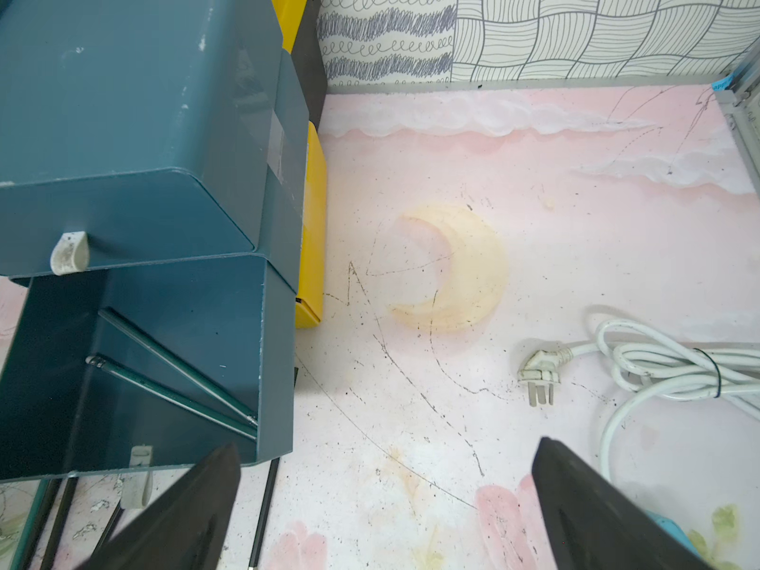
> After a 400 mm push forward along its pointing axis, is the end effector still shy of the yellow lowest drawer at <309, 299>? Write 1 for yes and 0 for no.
0
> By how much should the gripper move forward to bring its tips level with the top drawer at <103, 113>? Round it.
Roughly 11 cm.
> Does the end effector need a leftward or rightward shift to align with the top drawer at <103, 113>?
Left, that's it.
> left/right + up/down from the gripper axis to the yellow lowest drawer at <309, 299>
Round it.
The gripper should go 7 cm to the left and 6 cm down.
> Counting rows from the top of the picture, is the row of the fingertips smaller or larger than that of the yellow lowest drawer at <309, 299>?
The row number is larger for the fingertips.
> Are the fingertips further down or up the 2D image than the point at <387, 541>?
In the 2D image, the fingertips appear further up.
